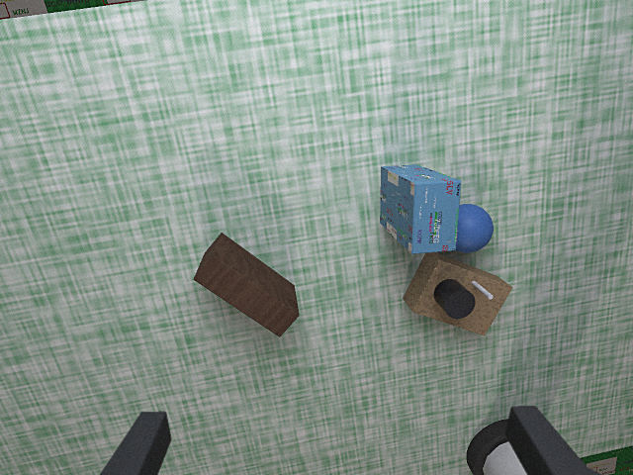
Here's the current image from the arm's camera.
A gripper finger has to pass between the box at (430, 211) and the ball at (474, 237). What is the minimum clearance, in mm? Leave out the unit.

18

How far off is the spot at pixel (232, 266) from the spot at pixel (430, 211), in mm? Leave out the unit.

148

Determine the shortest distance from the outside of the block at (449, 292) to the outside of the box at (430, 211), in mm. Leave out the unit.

33

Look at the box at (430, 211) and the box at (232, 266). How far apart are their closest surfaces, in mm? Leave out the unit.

97

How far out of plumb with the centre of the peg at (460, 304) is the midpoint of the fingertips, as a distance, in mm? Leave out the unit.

162

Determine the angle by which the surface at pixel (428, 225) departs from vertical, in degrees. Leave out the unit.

90

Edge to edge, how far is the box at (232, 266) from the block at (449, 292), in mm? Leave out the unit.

107

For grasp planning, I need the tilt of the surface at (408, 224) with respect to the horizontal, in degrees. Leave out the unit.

88

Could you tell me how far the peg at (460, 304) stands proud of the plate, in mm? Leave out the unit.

23

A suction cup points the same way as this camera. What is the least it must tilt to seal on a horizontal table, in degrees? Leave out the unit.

20

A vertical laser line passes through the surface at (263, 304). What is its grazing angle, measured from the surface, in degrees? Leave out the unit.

90

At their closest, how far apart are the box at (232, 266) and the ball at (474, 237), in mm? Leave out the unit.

139

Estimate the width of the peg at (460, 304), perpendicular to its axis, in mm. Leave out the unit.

27

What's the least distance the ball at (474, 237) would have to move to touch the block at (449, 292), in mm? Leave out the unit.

12

